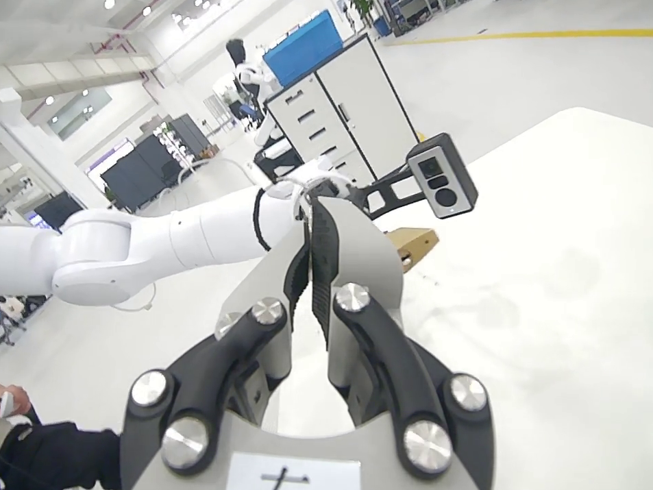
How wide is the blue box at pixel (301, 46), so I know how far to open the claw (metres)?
about 0.235 metres

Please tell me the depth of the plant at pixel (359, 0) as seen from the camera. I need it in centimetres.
about 568.6 centimetres

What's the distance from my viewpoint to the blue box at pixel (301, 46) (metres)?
about 1.884 metres

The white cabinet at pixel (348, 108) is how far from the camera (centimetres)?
about 199.6 centimetres

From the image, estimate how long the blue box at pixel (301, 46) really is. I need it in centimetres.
about 44.7 centimetres

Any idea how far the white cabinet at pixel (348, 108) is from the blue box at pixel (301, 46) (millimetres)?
about 453 millimetres

